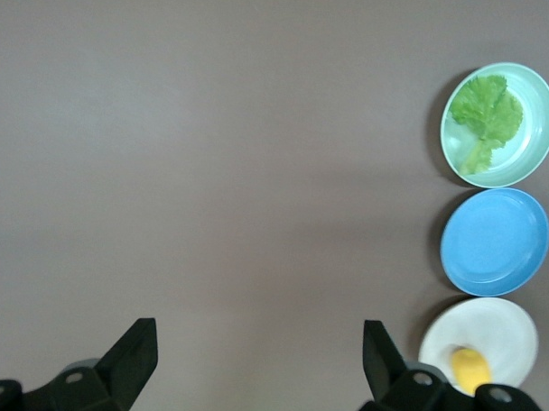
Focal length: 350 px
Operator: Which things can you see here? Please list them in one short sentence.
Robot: I can see a mint green dish with a leafy green on it, a blue plate, a white plate with a yellow object, and two black gripper fingers.
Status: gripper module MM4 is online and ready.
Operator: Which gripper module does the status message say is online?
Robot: Module MM4
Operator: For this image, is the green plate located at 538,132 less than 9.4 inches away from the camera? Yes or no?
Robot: No
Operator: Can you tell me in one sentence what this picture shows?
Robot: It shows a plain grey surface seen from above, with three round dishes lined up along the right side and black gripper fingers at the bottom edge.
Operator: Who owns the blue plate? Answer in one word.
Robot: Unknown
